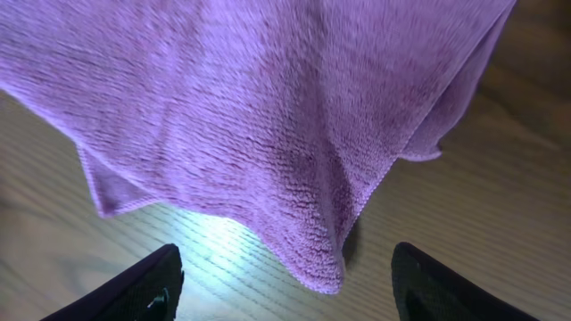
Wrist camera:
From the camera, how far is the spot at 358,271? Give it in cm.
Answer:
18.3cm
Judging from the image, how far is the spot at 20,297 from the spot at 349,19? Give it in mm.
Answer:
348mm
